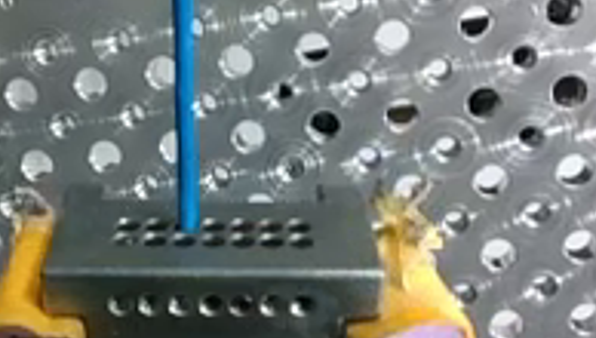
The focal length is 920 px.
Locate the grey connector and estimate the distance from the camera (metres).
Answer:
(207, 256), 0.118 metres

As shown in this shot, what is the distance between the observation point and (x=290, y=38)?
23.8 cm

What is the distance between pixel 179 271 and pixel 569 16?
151 mm

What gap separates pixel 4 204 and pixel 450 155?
12.4 cm

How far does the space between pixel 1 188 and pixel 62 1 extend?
0.184 feet

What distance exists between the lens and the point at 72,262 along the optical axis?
11.7 cm

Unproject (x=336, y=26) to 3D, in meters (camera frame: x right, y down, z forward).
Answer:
(0.010, -0.036, 0.237)

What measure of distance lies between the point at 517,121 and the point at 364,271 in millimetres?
133

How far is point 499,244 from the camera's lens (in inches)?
9.80

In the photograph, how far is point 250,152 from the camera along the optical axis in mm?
246

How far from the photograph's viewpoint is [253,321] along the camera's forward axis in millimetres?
118

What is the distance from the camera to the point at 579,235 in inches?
9.65

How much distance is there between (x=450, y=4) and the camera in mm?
233

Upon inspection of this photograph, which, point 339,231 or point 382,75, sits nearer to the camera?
point 339,231

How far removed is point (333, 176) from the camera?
0.25 m

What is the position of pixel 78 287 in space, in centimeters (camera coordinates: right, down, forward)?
(-2.8, 1.5, 11.6)

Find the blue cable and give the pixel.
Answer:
[176, 13]

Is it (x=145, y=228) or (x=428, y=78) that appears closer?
(x=145, y=228)
